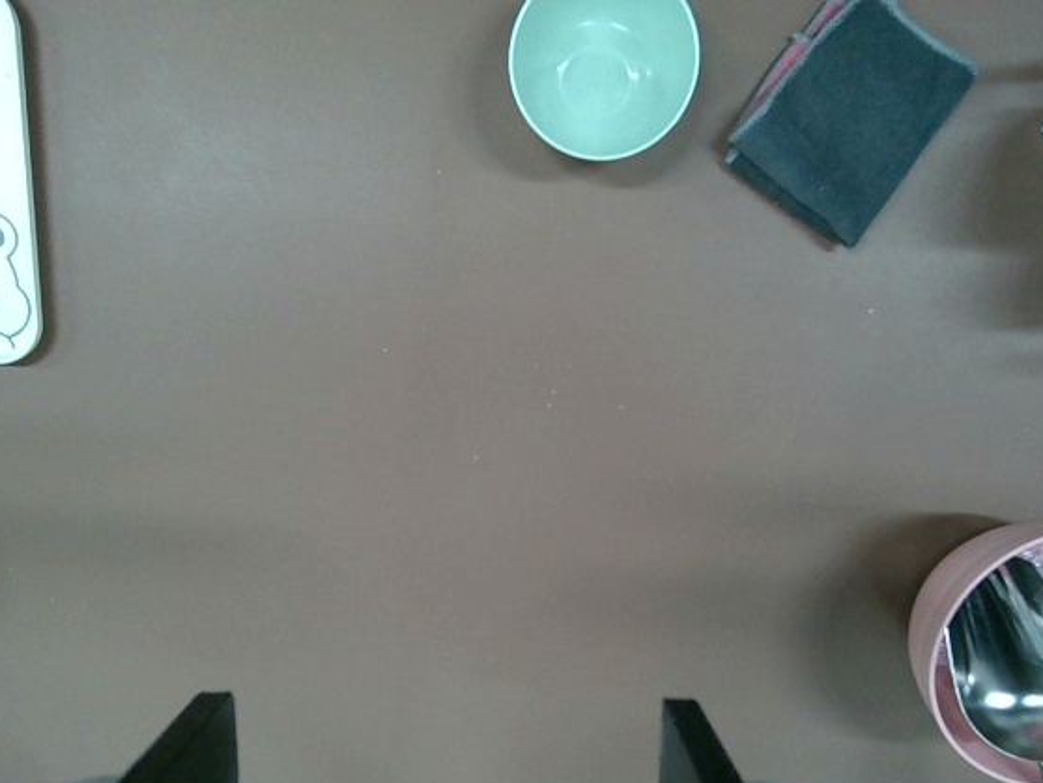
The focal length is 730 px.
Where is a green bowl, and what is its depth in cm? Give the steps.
Pixel: (602, 70)
Opposite edges: (511, 80), (696, 80)
Size in pixels = 696 - 511 = 185 px
True size: about 11.7 cm
Distance from the camera = focal length * true size / size in pixels = 730 * 11.7 / 185 = 46.2 cm
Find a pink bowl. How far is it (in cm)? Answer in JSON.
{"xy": [965, 569], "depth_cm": 49.6}
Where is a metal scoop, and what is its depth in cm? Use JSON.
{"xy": [1023, 662], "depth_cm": 51.2}
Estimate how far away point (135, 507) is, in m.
0.574
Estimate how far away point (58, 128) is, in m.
0.515
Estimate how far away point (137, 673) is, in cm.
60.5
